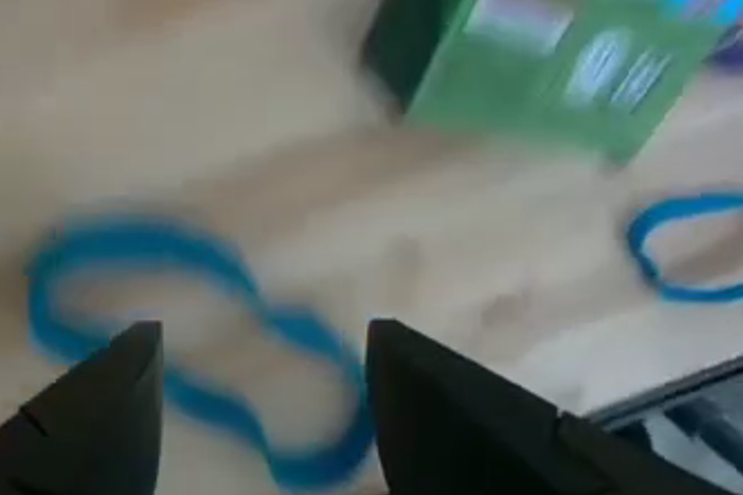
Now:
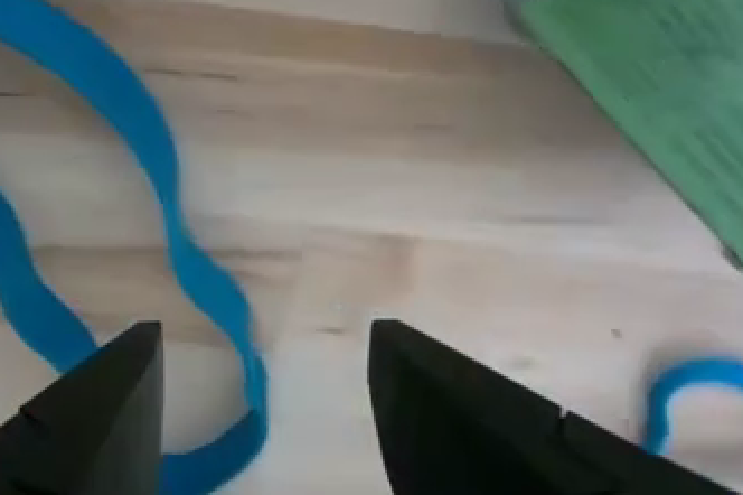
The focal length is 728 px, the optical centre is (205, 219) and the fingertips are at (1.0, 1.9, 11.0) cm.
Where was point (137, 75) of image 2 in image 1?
[210, 232]
